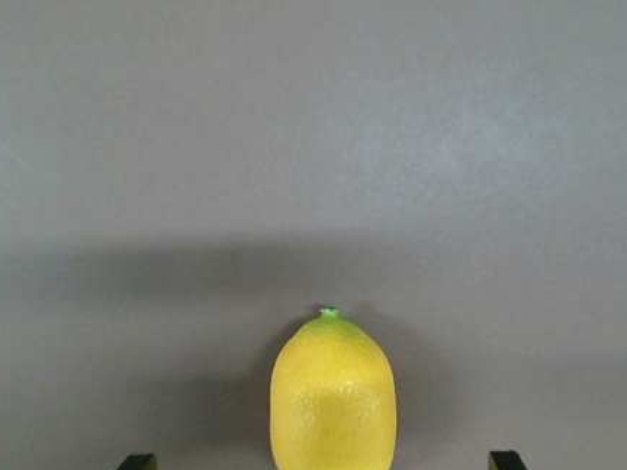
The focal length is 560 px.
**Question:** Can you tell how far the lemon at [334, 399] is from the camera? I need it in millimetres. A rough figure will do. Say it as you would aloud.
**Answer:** two hundred thirty-eight millimetres

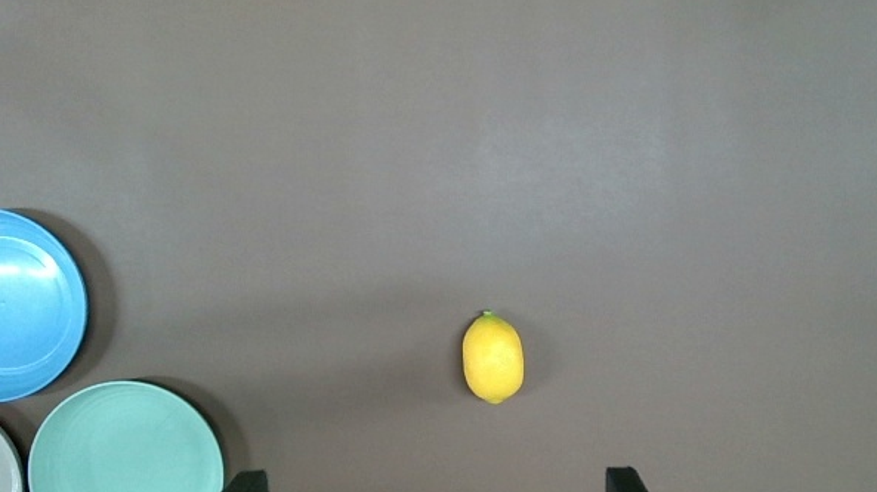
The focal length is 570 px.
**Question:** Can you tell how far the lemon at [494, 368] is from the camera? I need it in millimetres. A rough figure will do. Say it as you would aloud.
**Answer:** five hundred sixty-two millimetres

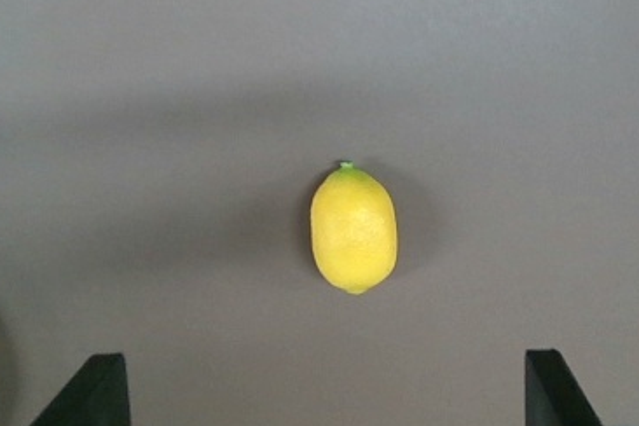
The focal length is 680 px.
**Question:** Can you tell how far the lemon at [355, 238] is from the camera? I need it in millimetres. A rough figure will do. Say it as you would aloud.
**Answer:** four hundred sixty-four millimetres

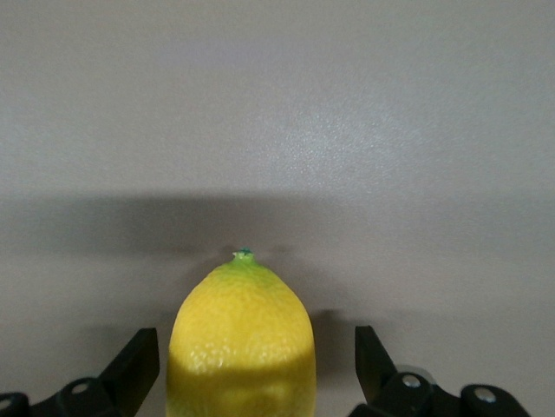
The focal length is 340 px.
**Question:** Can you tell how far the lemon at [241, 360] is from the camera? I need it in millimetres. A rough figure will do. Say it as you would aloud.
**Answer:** one hundred fifteen millimetres

